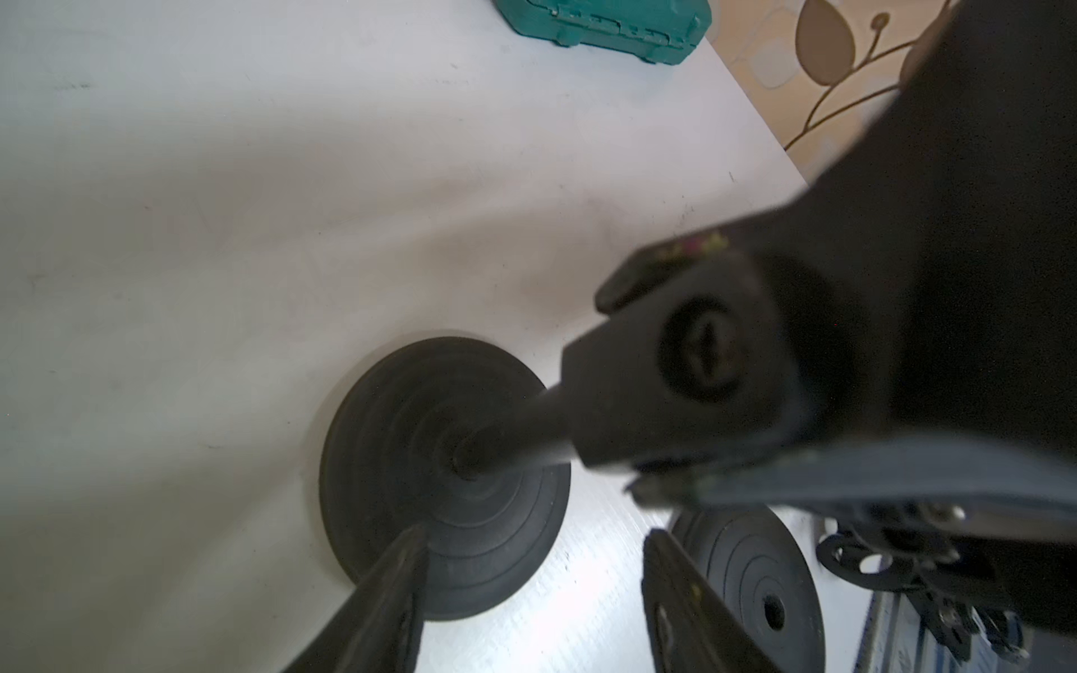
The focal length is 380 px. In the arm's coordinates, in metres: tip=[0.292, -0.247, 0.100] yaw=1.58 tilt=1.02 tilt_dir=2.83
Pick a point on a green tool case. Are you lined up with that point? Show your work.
Green tool case: at (652, 29)
Going straight down, the gripper lands at: (458, 547)
Gap right in the image ≈ 0.143 m
Gap up in the image ≈ 0.419 m
Image right, in the arm's axes = (cos(yaw), sin(yaw)) = (cos(1.58), sin(1.58)) = (-0.009, 1.000)
Image up, in the arm's axes = (-sin(yaw), cos(yaw)) = (-1.000, -0.009)
Move = gap right × image right + gap up × image up = 0.143 × (-0.009, 1.000) + 0.419 × (-1.000, -0.009) = (-0.420, 0.139) m
Target = tip + move = (0.292, -0.247) + (-0.420, 0.139) = (-0.128, -0.108) m
Length of the move = √((-0.420)² + 0.139²) = 0.442 m
Lined up (within 0.02 m)? 0.442 ≥ 0.02, so no
